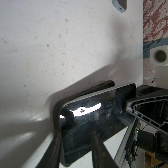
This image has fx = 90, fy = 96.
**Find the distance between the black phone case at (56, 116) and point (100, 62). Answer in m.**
0.117

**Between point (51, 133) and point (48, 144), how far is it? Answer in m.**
0.010

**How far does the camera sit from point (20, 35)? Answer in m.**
0.070

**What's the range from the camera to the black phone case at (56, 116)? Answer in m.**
0.095

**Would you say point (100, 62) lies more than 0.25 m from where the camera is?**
no

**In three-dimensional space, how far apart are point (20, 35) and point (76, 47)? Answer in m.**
0.065

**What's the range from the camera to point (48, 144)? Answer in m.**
0.099

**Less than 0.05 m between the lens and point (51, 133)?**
no

